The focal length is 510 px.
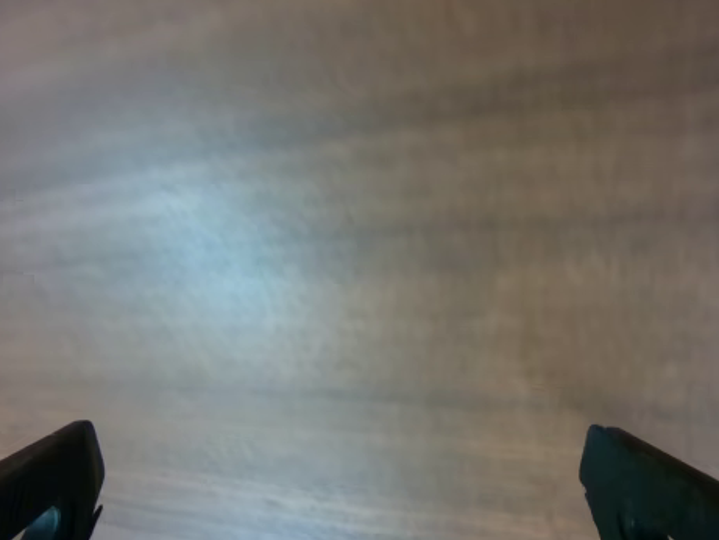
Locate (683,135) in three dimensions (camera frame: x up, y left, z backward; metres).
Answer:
(0.041, -0.099, -0.153)

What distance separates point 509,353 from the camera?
174mm

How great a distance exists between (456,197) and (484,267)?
0.087ft

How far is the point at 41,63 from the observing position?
9.80 inches

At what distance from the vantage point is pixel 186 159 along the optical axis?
21.9 cm

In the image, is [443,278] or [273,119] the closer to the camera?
[443,278]

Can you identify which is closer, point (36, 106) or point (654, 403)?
point (654, 403)

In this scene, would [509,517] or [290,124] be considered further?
[290,124]

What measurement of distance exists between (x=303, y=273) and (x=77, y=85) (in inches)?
5.99

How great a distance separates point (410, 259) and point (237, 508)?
130 mm

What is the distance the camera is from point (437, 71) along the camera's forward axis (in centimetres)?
17.9

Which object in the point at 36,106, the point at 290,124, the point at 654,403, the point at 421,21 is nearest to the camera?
the point at 654,403

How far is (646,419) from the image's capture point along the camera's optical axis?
6.27 inches

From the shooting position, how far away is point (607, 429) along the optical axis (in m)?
0.090

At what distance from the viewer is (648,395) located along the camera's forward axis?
15.9 centimetres

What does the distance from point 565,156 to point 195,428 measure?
0.184 m

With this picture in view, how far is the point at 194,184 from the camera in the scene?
21.8 cm

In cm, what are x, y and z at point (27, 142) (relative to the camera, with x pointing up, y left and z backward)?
(6.5, 17.1, -25.4)

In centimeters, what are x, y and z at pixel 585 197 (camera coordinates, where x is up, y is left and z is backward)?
(2.3, -7.3, -16.3)

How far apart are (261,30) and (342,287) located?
11.0cm

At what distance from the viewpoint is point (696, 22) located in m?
0.151

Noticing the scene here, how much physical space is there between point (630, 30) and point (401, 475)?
169 millimetres

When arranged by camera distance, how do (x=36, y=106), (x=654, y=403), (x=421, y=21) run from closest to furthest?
1. (x=654, y=403)
2. (x=421, y=21)
3. (x=36, y=106)
